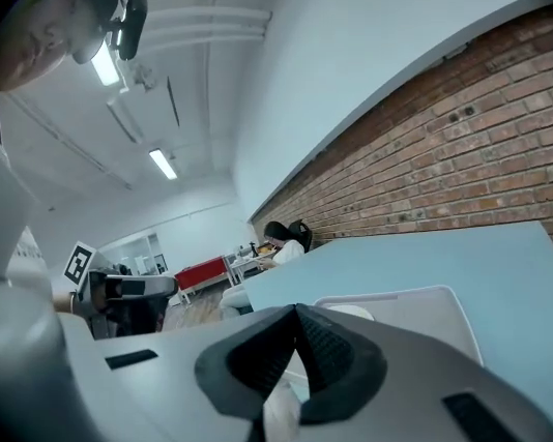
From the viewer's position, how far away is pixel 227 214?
398.9 cm

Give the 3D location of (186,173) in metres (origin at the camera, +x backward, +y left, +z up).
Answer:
(-3.806, 2.334, 1.234)

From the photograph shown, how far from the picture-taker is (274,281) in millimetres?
741

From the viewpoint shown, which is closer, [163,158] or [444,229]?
[444,229]

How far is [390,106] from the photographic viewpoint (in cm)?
53.5

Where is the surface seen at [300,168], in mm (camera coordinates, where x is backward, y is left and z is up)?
(-1303, -202, 456)

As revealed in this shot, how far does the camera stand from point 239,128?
232.5 centimetres

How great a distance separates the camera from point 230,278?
3379mm

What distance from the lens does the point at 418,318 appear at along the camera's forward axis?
0.588 feet

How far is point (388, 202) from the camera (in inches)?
28.19

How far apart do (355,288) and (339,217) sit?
79.8 cm

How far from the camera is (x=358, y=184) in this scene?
87.5cm

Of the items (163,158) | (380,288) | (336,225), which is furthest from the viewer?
(163,158)

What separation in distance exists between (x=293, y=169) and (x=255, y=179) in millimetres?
1169

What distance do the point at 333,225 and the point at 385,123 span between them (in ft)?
2.65

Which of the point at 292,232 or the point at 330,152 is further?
the point at 292,232

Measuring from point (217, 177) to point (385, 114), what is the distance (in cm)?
408.9

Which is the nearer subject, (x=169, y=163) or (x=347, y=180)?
(x=347, y=180)

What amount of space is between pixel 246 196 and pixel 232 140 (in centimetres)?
117.3

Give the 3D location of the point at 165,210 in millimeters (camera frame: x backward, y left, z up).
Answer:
(-3660, 2844, 283)

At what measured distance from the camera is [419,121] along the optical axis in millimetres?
445

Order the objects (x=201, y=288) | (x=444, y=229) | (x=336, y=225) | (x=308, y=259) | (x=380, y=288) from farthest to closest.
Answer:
(x=201, y=288) → (x=336, y=225) → (x=308, y=259) → (x=444, y=229) → (x=380, y=288)

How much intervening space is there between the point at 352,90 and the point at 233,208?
148.36 inches
